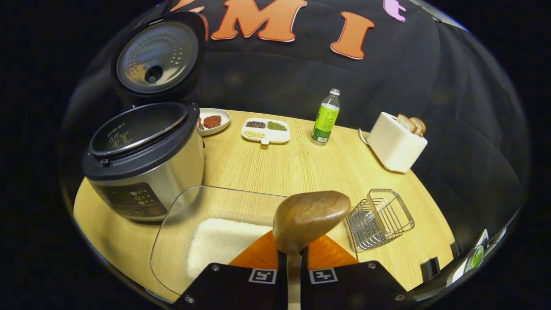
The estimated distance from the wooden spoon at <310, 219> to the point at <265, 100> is 68.6 centimeters.
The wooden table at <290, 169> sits 38.8 centimeters from the camera.
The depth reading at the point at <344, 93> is 62.4 centimeters.
